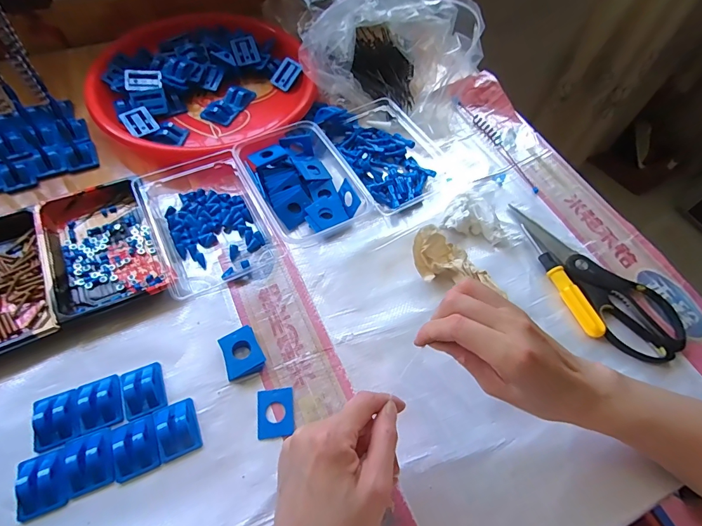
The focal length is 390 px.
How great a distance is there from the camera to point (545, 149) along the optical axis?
21.55 inches

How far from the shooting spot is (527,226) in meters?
0.465

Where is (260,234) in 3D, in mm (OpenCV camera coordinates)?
(-104, -32, 443)

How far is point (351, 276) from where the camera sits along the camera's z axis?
422 mm

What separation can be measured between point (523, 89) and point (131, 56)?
120.0 cm

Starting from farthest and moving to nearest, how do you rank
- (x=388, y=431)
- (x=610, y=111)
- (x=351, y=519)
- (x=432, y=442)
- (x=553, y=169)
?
1. (x=610, y=111)
2. (x=553, y=169)
3. (x=432, y=442)
4. (x=388, y=431)
5. (x=351, y=519)

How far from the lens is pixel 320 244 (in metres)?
0.444

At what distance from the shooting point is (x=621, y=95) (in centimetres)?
134.5

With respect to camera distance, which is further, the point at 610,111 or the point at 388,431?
the point at 610,111

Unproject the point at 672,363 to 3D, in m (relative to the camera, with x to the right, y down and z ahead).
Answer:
(0.330, 0.103, 0.395)

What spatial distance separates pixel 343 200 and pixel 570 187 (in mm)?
304

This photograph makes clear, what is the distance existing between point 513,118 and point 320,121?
0.294 meters

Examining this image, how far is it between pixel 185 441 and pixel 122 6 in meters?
0.643

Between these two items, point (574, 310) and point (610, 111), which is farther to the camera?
point (610, 111)

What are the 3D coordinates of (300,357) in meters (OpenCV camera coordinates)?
(-0.049, 0.092, 0.373)

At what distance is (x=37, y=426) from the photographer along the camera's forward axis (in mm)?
324

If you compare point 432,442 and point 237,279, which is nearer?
point 432,442

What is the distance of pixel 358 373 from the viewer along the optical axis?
369 millimetres

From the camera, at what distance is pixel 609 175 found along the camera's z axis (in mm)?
1621

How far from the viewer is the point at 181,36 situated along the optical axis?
1.918ft

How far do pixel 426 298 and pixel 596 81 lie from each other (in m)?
1.318

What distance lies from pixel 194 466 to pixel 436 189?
40.8 cm

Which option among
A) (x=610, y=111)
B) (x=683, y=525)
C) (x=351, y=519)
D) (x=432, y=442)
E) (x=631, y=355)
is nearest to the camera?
(x=351, y=519)
